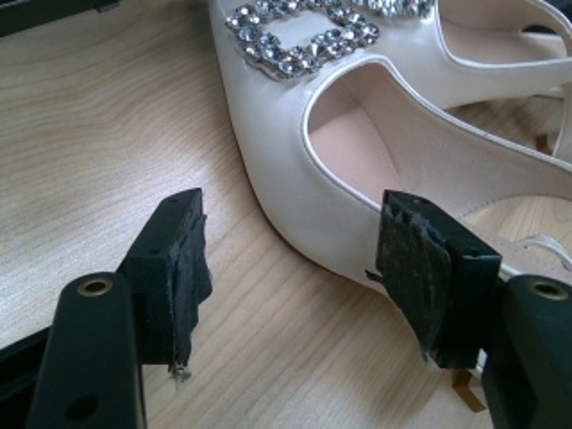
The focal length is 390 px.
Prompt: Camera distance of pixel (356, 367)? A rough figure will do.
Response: Roughly 6 inches.

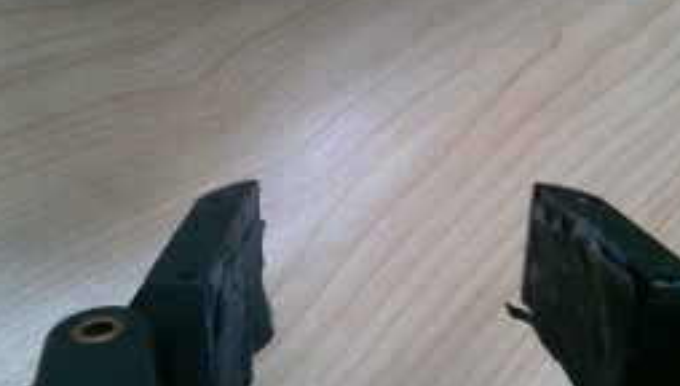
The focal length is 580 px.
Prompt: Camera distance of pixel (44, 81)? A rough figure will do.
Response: Roughly 6 inches.

